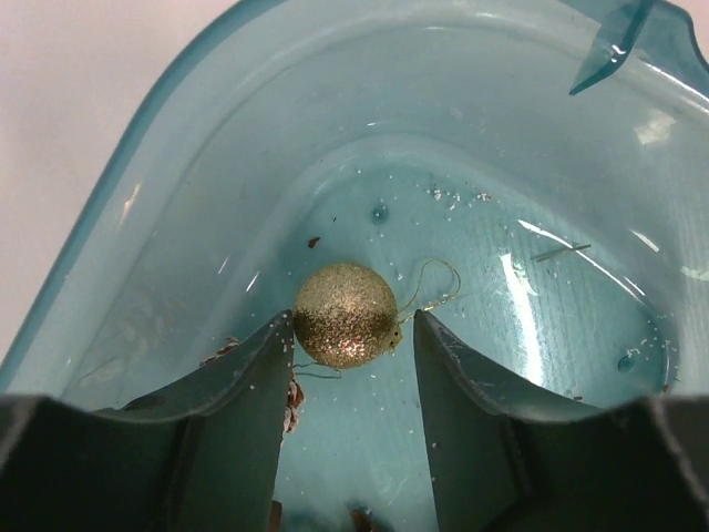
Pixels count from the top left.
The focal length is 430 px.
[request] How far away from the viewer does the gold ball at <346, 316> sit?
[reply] I'd say 13.8 cm.
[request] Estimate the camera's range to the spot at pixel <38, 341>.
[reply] Roughly 9.1 cm.
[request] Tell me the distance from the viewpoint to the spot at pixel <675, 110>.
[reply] It's 9.6 cm away.
